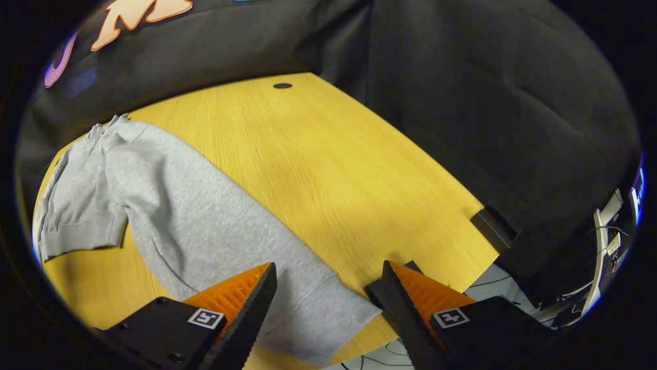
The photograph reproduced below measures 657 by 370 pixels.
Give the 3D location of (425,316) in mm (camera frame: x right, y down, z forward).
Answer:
(44, 69, 70)

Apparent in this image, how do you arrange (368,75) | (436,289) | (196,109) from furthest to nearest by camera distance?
(368,75)
(196,109)
(436,289)

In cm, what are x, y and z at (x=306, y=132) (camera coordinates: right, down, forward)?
(-3.9, -10.4, 35.3)

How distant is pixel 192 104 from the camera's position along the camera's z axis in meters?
0.45

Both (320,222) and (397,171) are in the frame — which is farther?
(397,171)

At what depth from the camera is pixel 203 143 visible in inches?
12.52

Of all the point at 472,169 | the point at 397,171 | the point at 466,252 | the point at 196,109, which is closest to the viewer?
the point at 466,252

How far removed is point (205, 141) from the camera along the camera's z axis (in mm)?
323

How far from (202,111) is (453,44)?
30.50 inches

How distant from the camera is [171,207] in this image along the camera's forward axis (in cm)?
19.1

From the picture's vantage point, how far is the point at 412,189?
0.27 metres

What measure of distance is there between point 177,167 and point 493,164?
0.79 meters

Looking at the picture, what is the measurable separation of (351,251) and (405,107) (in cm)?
69.9

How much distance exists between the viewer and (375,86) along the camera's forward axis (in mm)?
754

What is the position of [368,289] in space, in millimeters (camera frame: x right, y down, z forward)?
(35, 105, 161)

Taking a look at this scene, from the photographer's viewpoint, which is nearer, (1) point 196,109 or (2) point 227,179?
(2) point 227,179

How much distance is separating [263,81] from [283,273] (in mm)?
632

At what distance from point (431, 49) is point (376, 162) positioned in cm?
58.4

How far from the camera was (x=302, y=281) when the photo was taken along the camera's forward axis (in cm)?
16.0

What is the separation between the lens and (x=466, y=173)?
61.0 centimetres

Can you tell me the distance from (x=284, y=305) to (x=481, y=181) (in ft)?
2.34

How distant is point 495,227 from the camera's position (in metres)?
0.20

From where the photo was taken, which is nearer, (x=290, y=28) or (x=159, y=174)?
(x=159, y=174)
